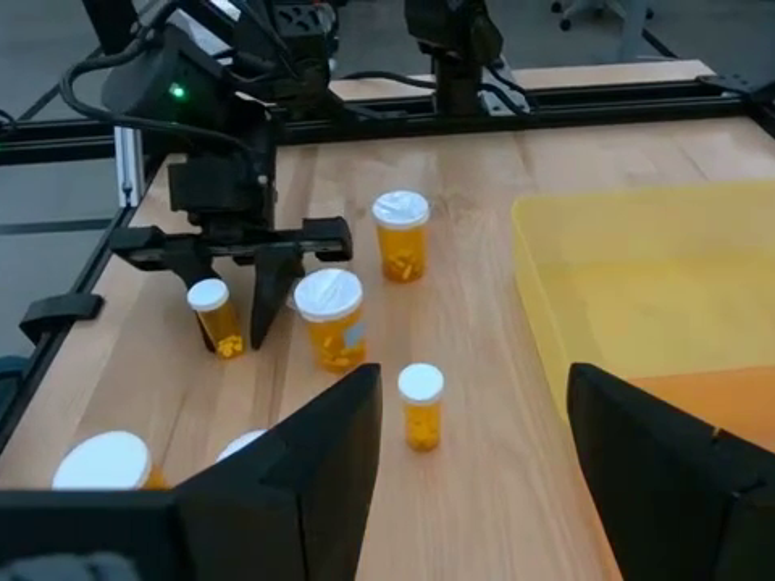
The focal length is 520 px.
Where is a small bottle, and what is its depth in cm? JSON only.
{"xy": [397, 208], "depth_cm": 41.7}
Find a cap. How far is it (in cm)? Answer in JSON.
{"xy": [107, 465], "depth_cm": 26.6}
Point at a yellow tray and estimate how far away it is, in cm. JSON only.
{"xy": [709, 276], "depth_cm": 44.4}
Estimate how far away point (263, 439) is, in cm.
7.1
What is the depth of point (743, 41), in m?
2.978
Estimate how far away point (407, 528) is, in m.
0.304
